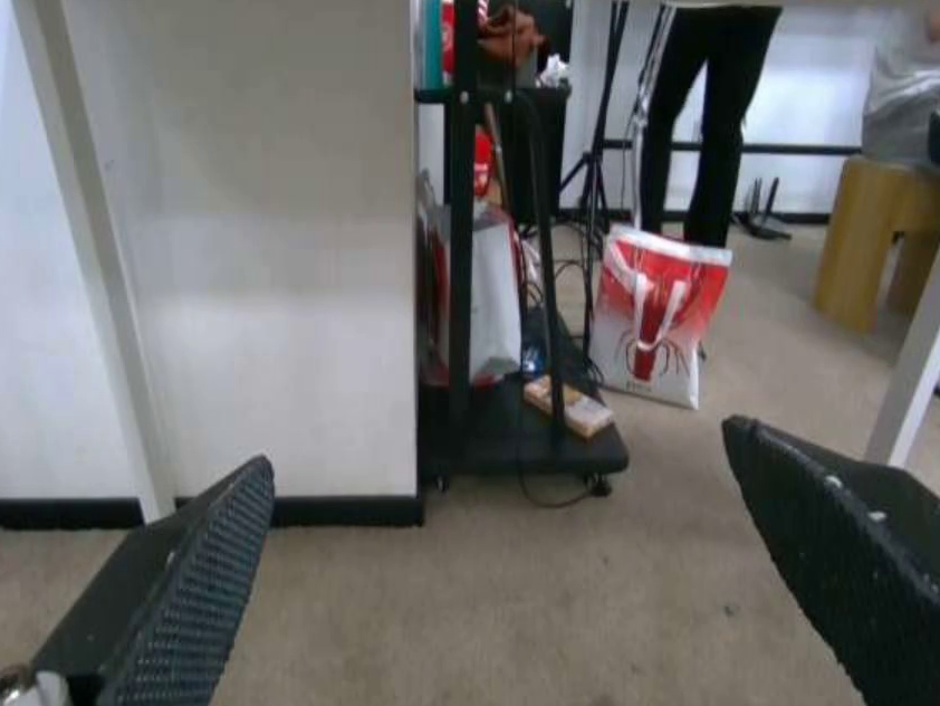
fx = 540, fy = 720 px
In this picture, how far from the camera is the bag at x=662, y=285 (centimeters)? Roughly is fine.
roughly 130 centimeters
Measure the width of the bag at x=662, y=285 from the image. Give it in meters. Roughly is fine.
roughly 0.26 meters
